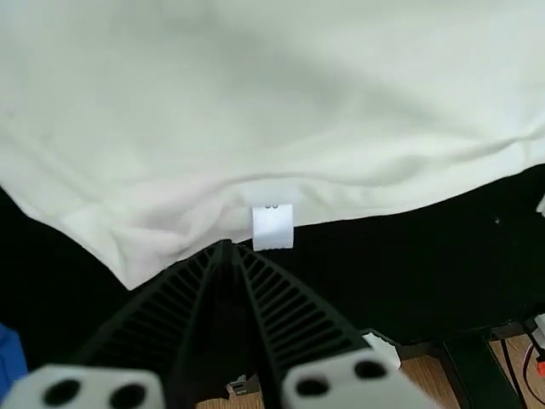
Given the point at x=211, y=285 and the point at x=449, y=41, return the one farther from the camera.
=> The point at x=449, y=41
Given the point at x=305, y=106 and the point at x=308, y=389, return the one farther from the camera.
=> The point at x=305, y=106
